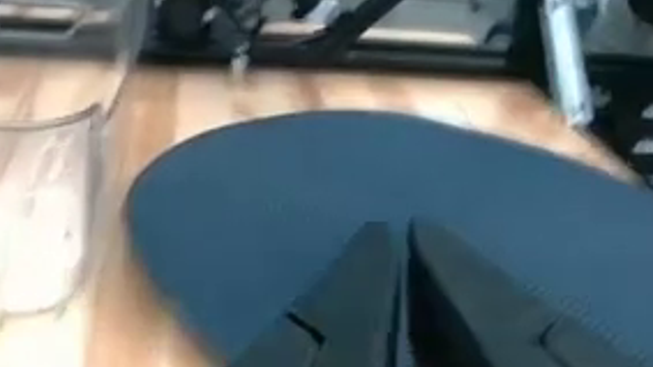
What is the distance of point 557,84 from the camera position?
0.737 meters

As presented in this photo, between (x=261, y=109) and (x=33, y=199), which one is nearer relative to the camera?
(x=33, y=199)

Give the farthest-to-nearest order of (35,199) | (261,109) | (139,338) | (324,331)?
1. (261,109)
2. (35,199)
3. (139,338)
4. (324,331)

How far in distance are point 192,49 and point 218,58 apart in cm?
2.6

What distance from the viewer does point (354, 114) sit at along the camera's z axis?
2.092 ft

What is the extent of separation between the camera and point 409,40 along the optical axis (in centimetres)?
82.2

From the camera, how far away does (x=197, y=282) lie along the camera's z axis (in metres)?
0.395

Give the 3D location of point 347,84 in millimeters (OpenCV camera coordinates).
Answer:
(20, -97, 723)

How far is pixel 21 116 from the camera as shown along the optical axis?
0.573 metres

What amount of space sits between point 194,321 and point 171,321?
0.69 inches

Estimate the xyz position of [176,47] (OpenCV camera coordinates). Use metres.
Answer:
(-0.146, -0.133, 0.723)

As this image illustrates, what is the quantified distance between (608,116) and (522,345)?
80.8 cm

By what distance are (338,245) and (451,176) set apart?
139 mm

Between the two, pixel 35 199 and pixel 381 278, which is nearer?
pixel 381 278

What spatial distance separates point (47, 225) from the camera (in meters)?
0.425

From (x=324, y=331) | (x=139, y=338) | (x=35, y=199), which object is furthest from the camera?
(x=35, y=199)

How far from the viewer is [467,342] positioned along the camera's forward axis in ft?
0.239

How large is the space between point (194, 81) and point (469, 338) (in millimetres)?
636

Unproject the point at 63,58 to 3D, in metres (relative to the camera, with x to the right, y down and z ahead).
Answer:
(-0.249, -0.119, 0.704)

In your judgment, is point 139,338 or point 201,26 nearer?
point 139,338

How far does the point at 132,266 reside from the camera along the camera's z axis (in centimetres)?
41.1

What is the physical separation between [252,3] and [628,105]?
425mm

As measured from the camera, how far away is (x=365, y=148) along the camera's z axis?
0.576 m
